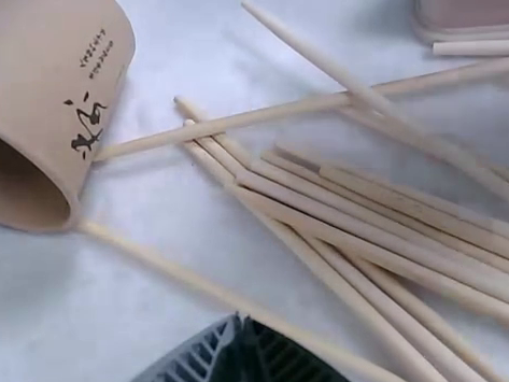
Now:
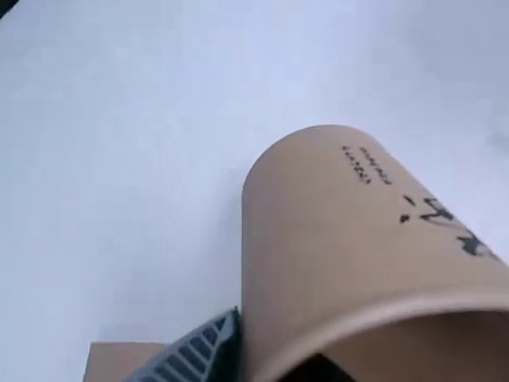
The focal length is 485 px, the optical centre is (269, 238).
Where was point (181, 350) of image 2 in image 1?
on the gripper
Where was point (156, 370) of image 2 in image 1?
on the gripper
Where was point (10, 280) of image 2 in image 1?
out of view
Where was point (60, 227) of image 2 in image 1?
out of view
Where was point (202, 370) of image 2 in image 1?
on the gripper
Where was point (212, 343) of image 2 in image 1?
on the gripper
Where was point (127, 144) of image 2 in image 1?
out of view
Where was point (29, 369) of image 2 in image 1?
out of view
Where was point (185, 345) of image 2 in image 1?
on the gripper
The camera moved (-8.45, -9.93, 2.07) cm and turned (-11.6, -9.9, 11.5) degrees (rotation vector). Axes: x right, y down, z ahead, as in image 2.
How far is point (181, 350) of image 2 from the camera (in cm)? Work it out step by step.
Match in image 1: it moves with the camera, so can't triangulate
Estimated depth ≈ 11.2 cm
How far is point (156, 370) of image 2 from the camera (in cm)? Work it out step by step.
Match in image 1: it moves with the camera, so can't triangulate
Estimated depth ≈ 10.4 cm
